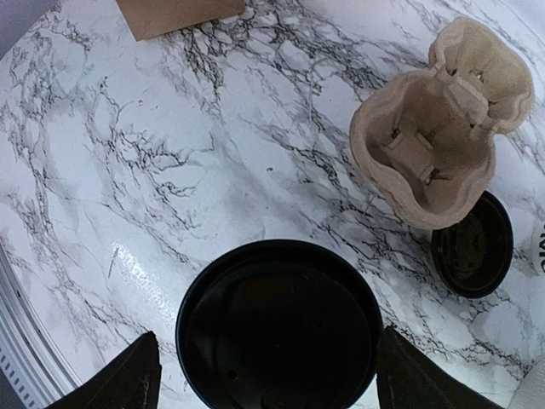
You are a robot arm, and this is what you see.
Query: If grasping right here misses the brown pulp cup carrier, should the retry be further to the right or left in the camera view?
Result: right
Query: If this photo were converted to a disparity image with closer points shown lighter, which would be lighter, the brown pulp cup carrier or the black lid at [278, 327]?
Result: the black lid
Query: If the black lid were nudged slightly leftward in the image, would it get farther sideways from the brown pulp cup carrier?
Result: yes
